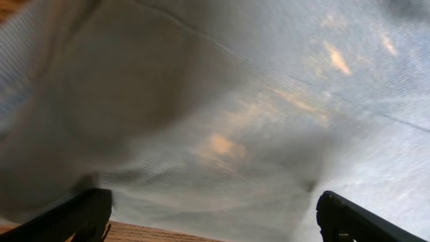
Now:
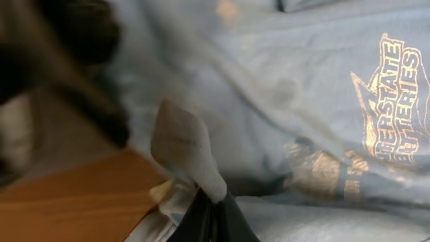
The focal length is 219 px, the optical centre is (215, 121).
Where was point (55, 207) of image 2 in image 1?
out of view
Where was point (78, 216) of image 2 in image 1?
out of view
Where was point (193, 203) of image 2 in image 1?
on the gripper
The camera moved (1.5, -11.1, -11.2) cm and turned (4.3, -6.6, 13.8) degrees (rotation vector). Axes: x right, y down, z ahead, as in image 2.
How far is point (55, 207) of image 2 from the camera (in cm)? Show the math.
Match in image 1: out of view, so can't triangulate
Depth by eye ≈ 18.6 cm
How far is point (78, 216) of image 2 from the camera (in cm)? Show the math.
Match in image 1: out of view, so can't triangulate
Depth by eye ≈ 18.9 cm
